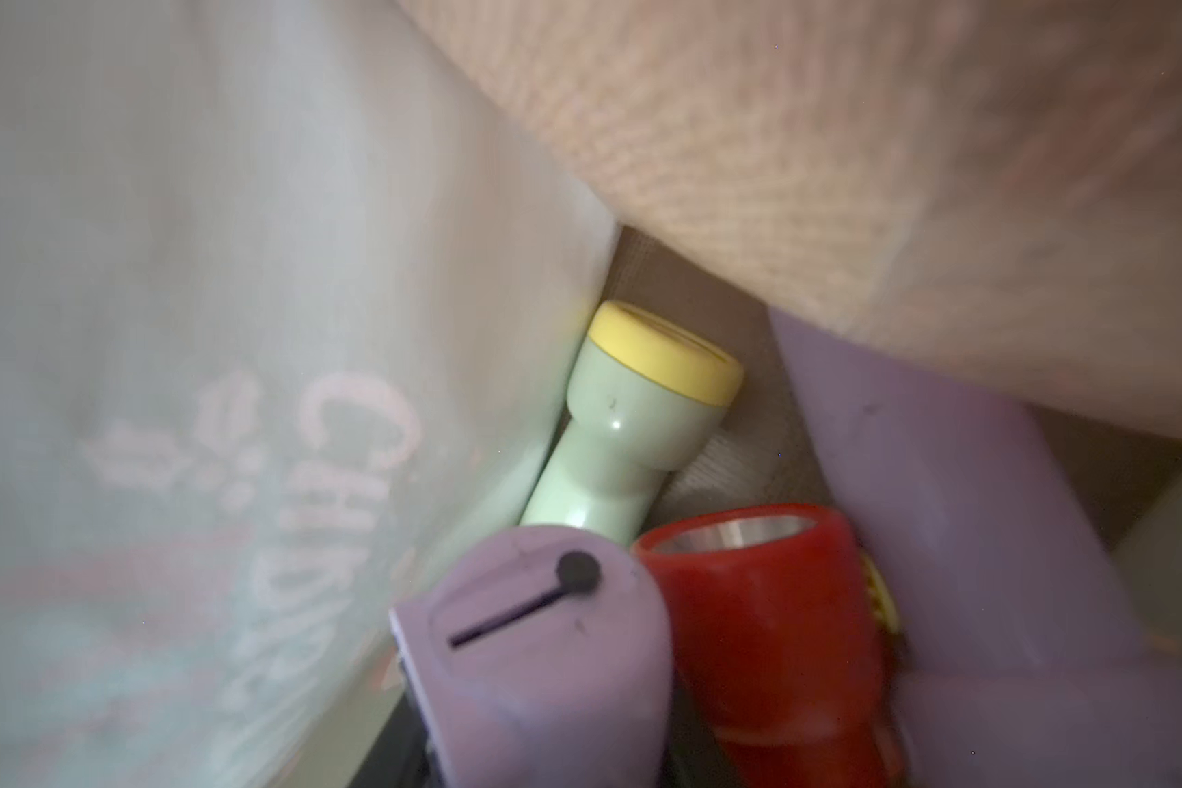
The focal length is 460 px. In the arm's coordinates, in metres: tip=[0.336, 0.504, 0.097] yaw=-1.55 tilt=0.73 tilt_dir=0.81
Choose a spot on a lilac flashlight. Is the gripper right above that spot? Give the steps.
Lilac flashlight: pixel (532, 638)
Spot straight below the gripper: (547, 672)
Error right in the image ≈ 0.016 m, after correcting for the viewing angle (in raw pixels, the point is left of the landing spot)
Error up in the image ≈ 0.022 m
Image right, in the arm's axes = (cos(yaw), sin(yaw)) = (cos(-1.55), sin(-1.55)) = (0.021, -1.000)
Image up, in the arm's axes = (-sin(yaw), cos(yaw)) = (1.000, 0.021)
Move = error right * image right + error up * image up = 0.016 * (0.021, -1.000) + 0.022 * (1.000, 0.021) = (0.022, -0.016) m
Target = tip + move = (0.336, 0.504) + (0.022, -0.016) = (0.358, 0.488) m
Length of the move = sqrt(0.022^2 + (-0.016)^2) = 0.027 m
Lined up (within 0.02 m)? 0.027 >= 0.02, so no
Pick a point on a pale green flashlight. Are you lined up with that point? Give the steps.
Pale green flashlight: pixel (625, 434)
Spot straight below the gripper: (547, 672)
Error right in the image ≈ 0.000 m
Error up in the image ≈ 0.045 m
Image right, in the arm's axes = (cos(yaw), sin(yaw)) = (cos(-1.55), sin(-1.55)) = (0.021, -1.000)
Image up, in the arm's axes = (-sin(yaw), cos(yaw)) = (1.000, 0.021)
Move = error right * image right + error up * image up = 0.000 * (0.021, -1.000) + 0.045 * (1.000, 0.021) = (0.045, 0.001) m
Target = tip + move = (0.336, 0.504) + (0.045, 0.001) = (0.381, 0.505) m
Length of the move = sqrt(0.045^2 + 0.001^2) = 0.045 m
Lined up (within 0.02 m)? 0.045 >= 0.02, so no
